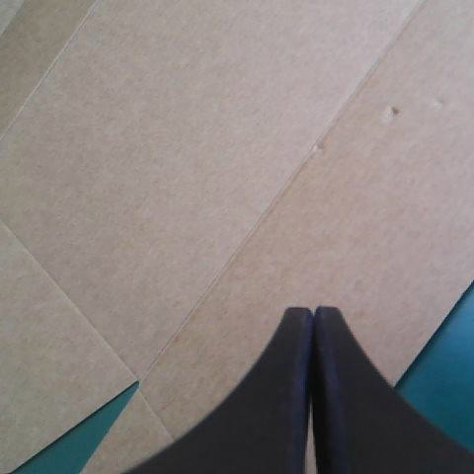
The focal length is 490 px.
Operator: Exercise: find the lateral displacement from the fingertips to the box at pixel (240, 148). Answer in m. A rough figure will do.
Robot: I'd say 0.04 metres to the left.
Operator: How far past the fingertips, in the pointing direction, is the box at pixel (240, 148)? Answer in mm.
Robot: I'd say 155 millimetres.
